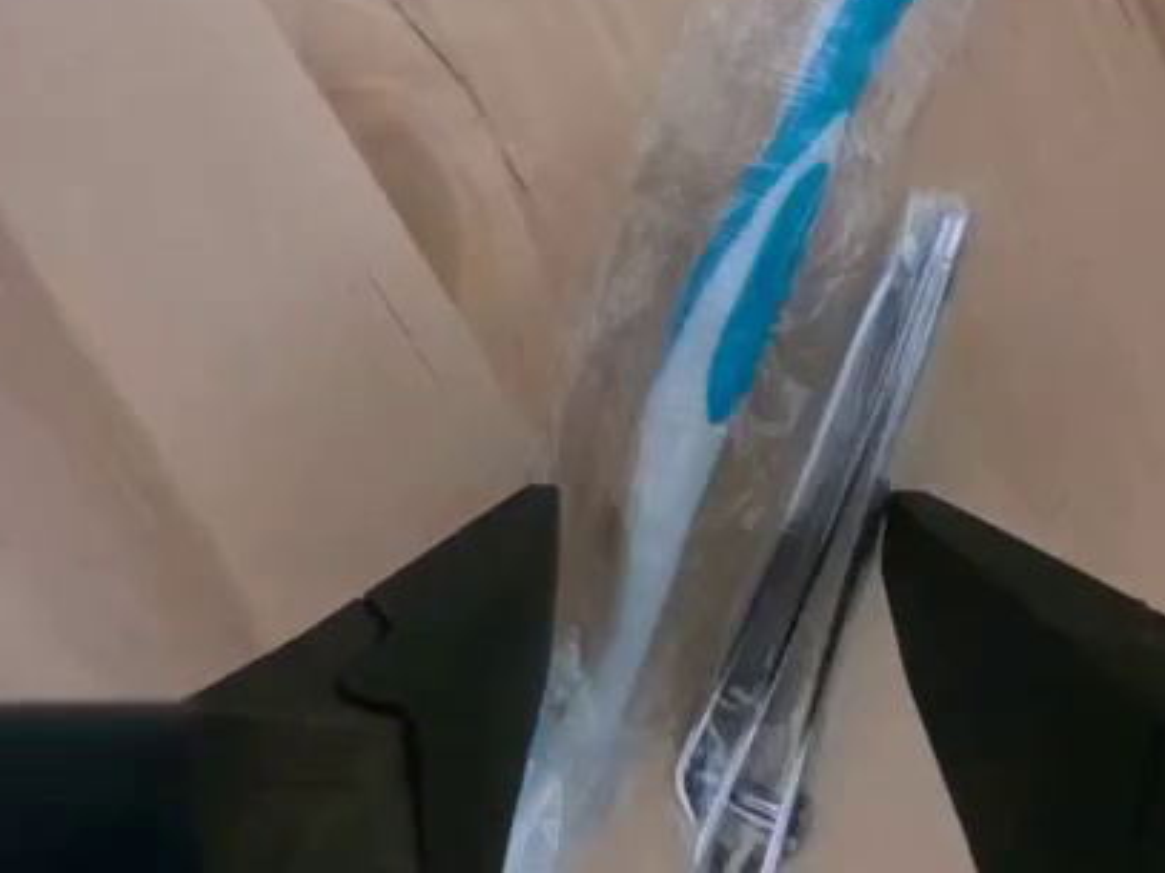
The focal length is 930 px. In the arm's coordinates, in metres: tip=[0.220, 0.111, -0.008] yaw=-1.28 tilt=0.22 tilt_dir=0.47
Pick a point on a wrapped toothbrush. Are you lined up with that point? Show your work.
Wrapped toothbrush: pixel (745, 327)
Spot straight below the gripper: (741, 509)
Error right in the image ≈ 0.000 m
Error up in the image ≈ 0.022 m
Image right, in the arm's axes = (cos(yaw), sin(yaw)) = (cos(-1.28), sin(-1.28)) = (0.287, -0.958)
Image up, in the arm's axes = (-sin(yaw), cos(yaw)) = (0.958, 0.287)
Move = error right × image right + error up × image up = 0.000 × (0.287, -0.958) + 0.022 × (0.958, 0.287) = (0.021, 0.006) m
Target = tip + move = (0.220, 0.111) + (0.021, 0.006) = (0.241, 0.117) m
Distance to move = √(0.021² + 0.006²) = 0.022 m
Lined up (within 0.02 m)? 0.022 ≥ 0.02, so no
